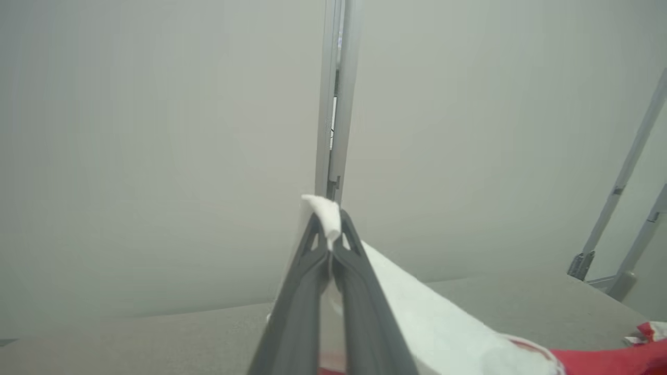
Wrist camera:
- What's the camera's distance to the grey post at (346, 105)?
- 58.3 cm, roughly.
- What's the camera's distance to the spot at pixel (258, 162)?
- 57.7 cm, roughly.
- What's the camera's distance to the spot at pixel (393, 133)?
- 63.0 cm, roughly.
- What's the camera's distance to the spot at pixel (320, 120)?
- 57.4 cm, roughly.
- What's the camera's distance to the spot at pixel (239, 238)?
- 63.1 cm, roughly.
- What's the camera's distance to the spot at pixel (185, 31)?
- 46.4 cm, roughly.
